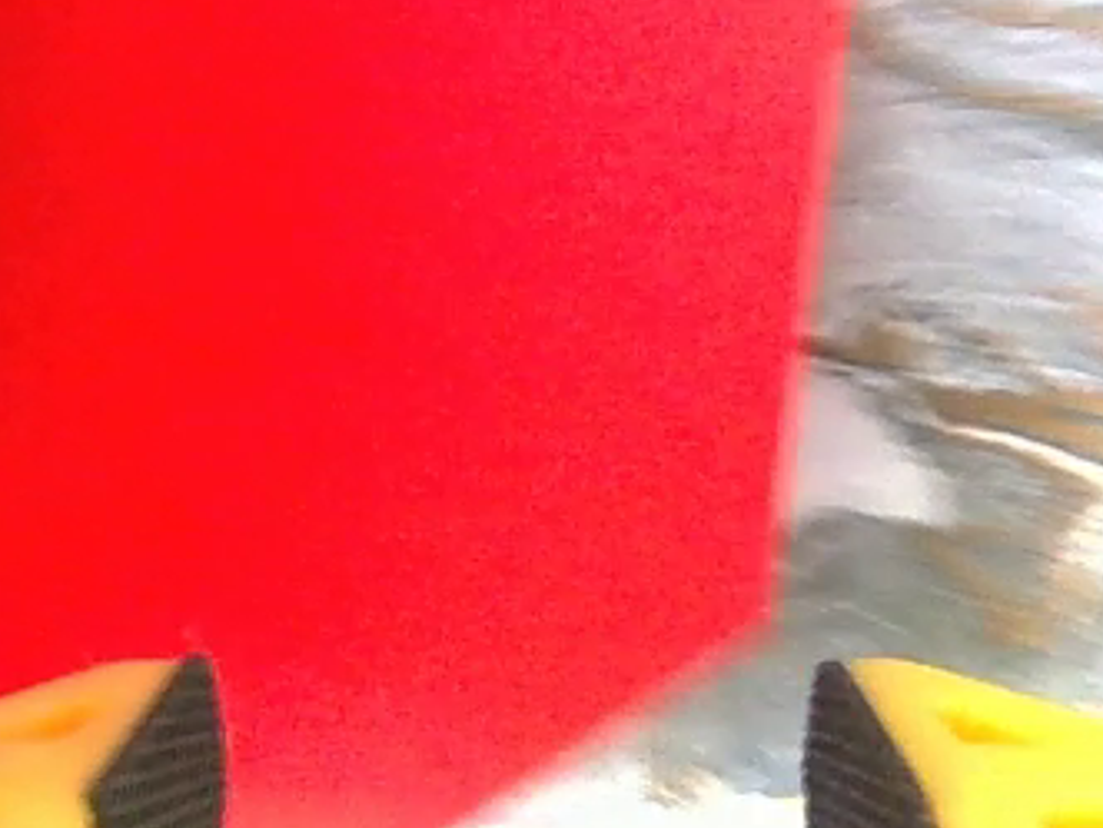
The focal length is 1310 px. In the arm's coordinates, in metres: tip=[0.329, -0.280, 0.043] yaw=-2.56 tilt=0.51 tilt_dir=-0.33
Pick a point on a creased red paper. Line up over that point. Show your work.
Creased red paper: at (347, 104)
Spot straight below the gripper: (602, 624)
Gap right in the picture ≈ -0.023 m
Gap up in the picture ≈ 0.046 m
Picture right, in the arm's axes = (cos(yaw), sin(yaw)) = (cos(-2.56), sin(-2.56)) = (-0.836, -0.549)
Picture up, in the arm's axes = (-sin(yaw), cos(yaw)) = (0.549, -0.836)
Move = gap right × picture right + gap up × picture up = -0.023 × (-0.836, -0.549) + 0.046 × (0.549, -0.836) = (0.044, -0.026) m
Goal = tip + move = (0.329, -0.280) + (0.044, -0.026) = (0.373, -0.306) m
Distance to move = √(0.044² + (-0.026)²) = 0.051 m
Lined up before the move (within 0.02 m)? 0.051 ≥ 0.02, so no
